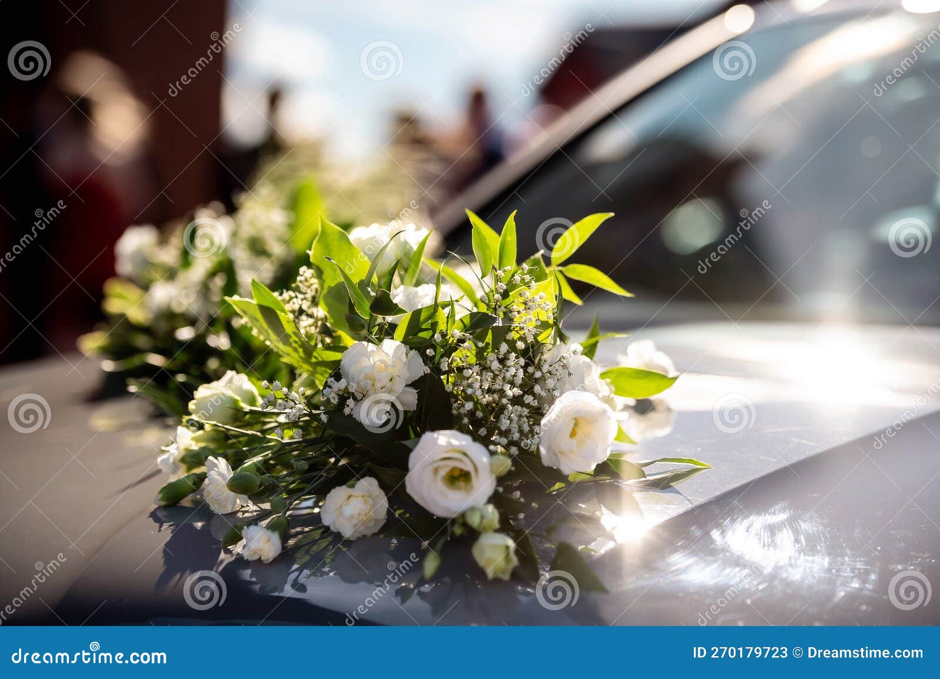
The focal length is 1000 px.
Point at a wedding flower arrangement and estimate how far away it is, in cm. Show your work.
Location: (418, 404)
Endpoints: (162, 452), (673, 370)
Apparent size = √((673 - 162)² + (452 - 370)²) = 518 px
Actual size ≈ 31.3 cm
Depth = focal length × actual size / apparent size = 1000 × 31.3 / 518 = 60.4 cm
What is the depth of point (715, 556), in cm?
53.0
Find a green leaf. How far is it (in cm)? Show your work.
Location: (330, 274)
Endpoints: (333, 224), (339, 329)
Apparent size = √((339 - 333)² + (329 - 224)²) = 105 px
Actual size ≈ 6.9 cm
Depth = focal length × actual size / apparent size = 1000 × 6.9 / 105 = 65.7 cm
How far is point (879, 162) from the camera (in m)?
0.91
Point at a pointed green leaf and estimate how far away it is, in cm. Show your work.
Location: (305, 214)
Endpoints: (302, 252), (309, 177)
Apparent size = √((309 - 302)² + (252 - 177)²) = 75 px
Actual size ≈ 7.7 cm
Depth = focal length × actual size / apparent size = 1000 × 7.7 / 75 = 102.7 cm
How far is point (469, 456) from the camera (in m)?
0.53
